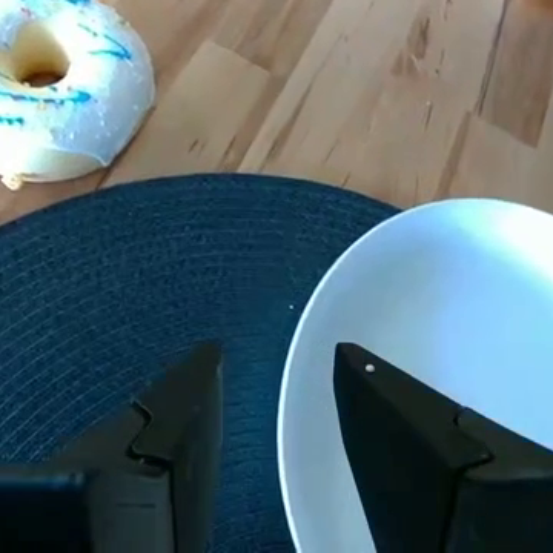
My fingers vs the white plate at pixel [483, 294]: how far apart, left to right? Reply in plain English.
For the fingers to line up with the white plate at pixel [483, 294], the hand should shift 9.8 cm to the right.
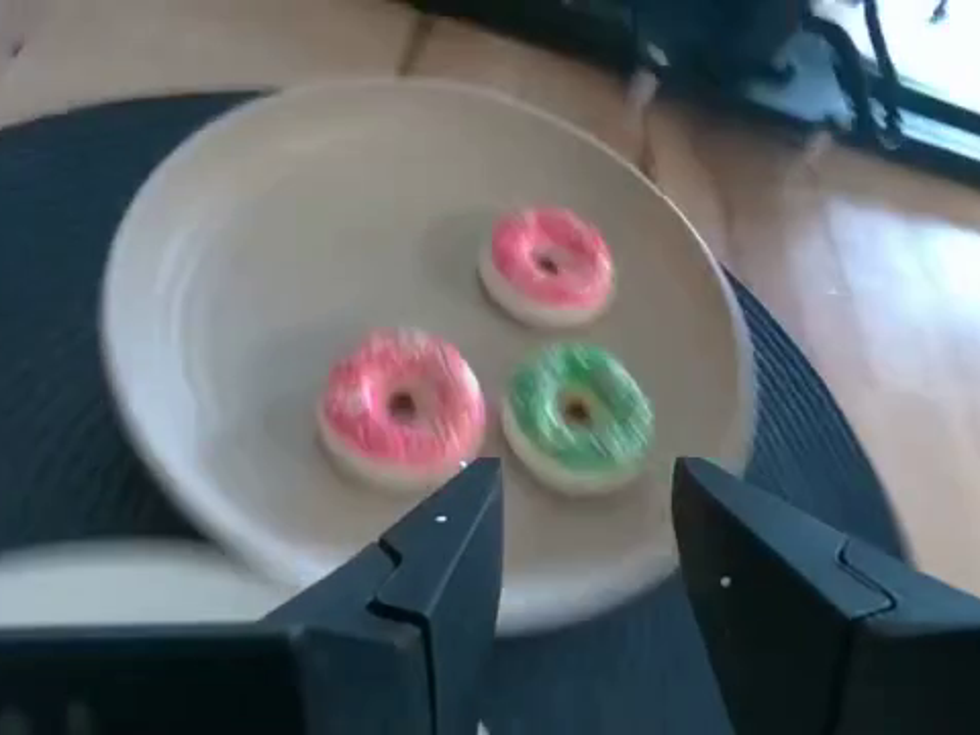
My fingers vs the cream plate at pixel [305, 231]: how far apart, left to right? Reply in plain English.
For the fingers to line up with the cream plate at pixel [305, 231], the hand should shift 8.5 cm to the left.
